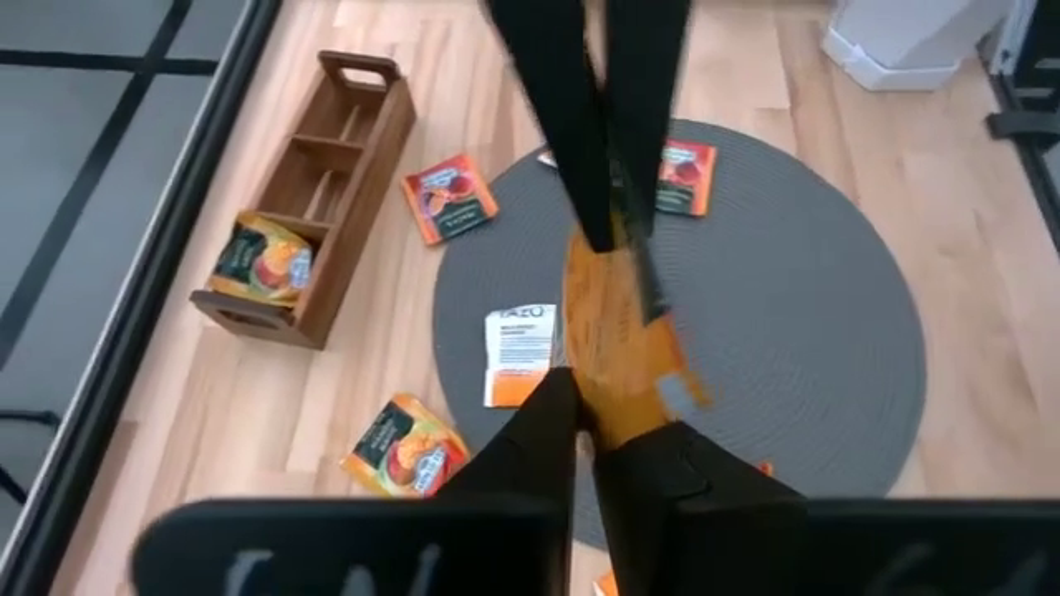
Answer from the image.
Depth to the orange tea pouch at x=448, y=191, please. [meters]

0.462

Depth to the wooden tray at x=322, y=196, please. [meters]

0.465

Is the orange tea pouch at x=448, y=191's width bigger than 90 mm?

No.

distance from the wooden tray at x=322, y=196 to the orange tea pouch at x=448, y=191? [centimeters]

11.0

